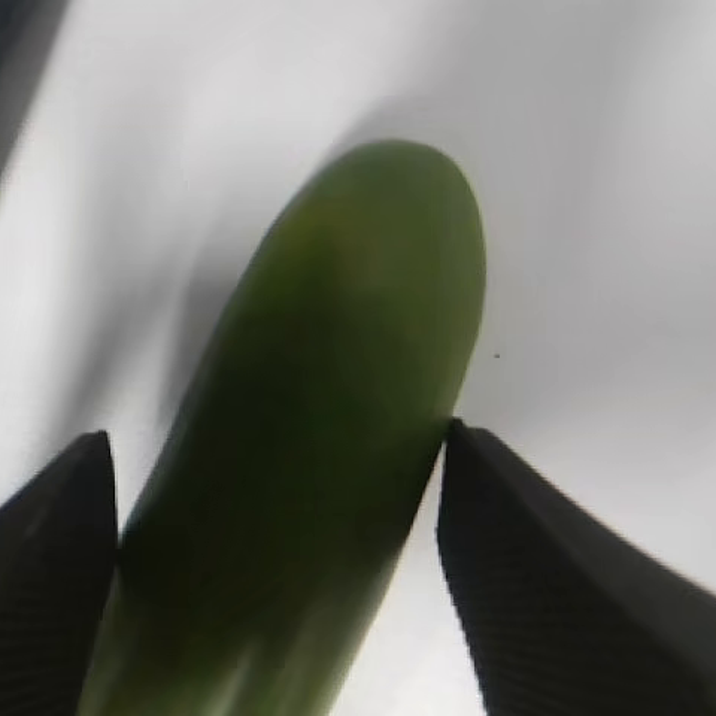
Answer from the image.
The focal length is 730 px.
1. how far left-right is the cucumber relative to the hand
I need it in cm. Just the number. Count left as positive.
0.2
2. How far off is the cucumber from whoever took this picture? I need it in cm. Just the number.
10.3
